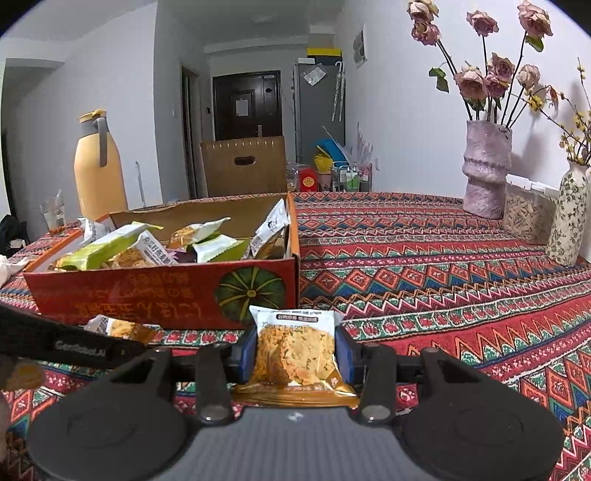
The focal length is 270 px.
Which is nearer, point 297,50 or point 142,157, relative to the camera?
point 142,157

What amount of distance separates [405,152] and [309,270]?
1311 mm

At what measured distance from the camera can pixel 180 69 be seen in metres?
2.635

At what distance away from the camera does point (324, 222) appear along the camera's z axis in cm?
50.8

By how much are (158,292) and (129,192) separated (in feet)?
9.946

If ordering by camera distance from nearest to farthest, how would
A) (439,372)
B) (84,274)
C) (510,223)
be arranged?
(439,372)
(84,274)
(510,223)

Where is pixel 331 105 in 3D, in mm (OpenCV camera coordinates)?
(384, -1804, 2677)

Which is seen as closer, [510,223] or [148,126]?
[510,223]

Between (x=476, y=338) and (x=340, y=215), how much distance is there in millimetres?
383

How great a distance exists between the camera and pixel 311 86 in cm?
256.8

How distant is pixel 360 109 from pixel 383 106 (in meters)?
0.659

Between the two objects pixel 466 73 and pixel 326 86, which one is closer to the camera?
pixel 466 73

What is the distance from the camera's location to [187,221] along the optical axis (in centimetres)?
41.8

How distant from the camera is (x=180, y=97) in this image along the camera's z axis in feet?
9.218

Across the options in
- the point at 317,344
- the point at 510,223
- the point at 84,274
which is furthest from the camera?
the point at 510,223

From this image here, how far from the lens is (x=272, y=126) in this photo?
4.369 meters

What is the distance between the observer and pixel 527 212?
0.395 m

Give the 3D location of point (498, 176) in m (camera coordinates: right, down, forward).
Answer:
(0.476, -0.213, 0.492)

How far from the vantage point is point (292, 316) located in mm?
139

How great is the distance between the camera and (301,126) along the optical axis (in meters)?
2.777

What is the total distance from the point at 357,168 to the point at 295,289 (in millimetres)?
2056

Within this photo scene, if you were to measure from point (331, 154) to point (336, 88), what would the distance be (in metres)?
0.873

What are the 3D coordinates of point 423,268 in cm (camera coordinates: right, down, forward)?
(16.5, 0.2, 33.4)
